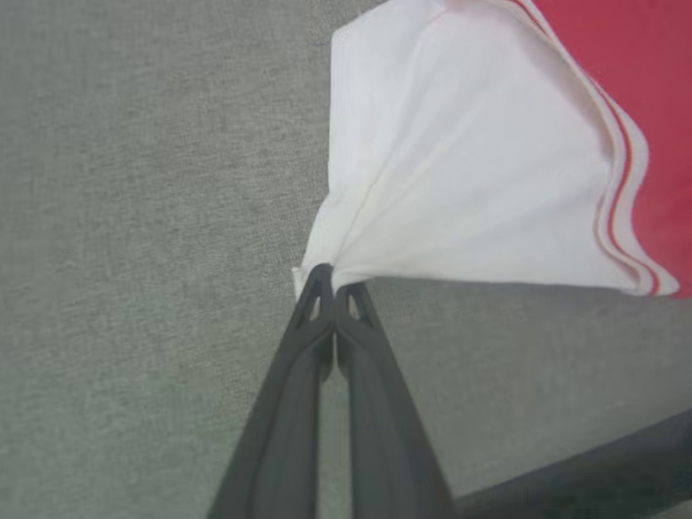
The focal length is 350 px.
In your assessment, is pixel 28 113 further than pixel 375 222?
Yes

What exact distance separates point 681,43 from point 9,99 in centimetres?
31.9

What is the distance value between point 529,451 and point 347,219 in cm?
10.7

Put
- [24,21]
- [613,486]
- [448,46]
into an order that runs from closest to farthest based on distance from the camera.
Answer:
[613,486] → [448,46] → [24,21]

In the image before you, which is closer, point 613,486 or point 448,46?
point 613,486

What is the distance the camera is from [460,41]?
0.150 meters

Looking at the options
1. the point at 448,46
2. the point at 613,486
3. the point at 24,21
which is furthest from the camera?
the point at 24,21

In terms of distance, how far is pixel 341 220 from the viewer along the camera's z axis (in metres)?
0.134

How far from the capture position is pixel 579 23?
152mm

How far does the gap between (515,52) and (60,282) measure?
0.699 feet

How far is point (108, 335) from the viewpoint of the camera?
0.134 metres

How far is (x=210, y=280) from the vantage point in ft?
0.449

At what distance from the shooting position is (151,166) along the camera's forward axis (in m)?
0.147

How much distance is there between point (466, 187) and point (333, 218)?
5.3cm

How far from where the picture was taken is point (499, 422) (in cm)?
12.8

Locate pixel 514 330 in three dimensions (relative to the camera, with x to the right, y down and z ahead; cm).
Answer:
(6.4, 2.7, 13.3)

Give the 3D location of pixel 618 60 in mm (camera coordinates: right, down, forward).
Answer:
(122, -89, 148)

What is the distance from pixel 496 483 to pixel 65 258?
18.4 centimetres

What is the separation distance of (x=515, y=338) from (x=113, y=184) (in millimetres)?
173

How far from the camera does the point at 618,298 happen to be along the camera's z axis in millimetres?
136

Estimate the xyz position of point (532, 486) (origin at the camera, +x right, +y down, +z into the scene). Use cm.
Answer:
(6.7, 8.1, 12.4)

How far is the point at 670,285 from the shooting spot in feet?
0.439
